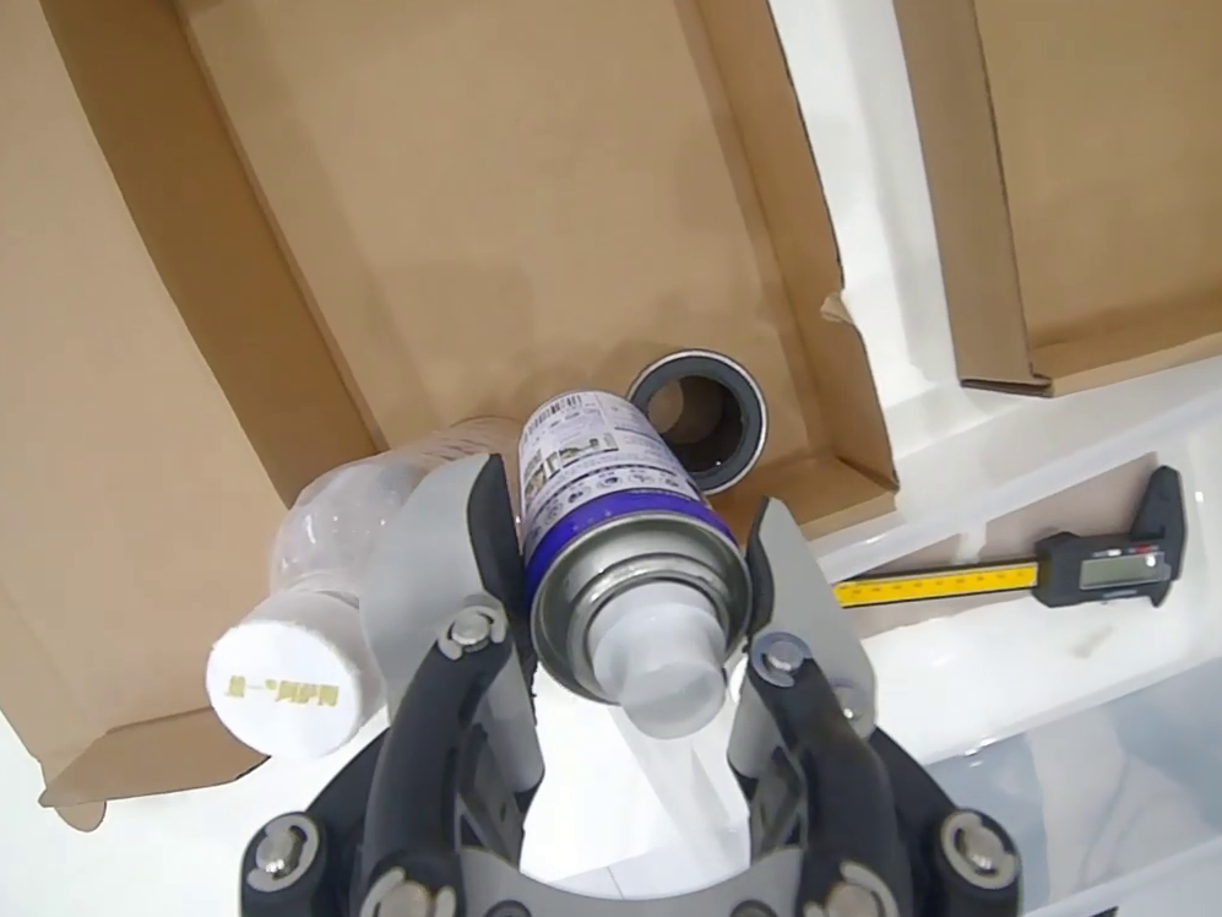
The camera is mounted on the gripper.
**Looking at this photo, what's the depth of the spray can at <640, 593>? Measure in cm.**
10.6 centimeters

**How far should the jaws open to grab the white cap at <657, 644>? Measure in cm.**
2.3 centimeters

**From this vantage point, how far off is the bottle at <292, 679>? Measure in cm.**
10.6 centimeters

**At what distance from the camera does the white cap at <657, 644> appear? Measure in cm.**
9.9 centimeters

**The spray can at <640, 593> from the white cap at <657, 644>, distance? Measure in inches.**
0.4 inches

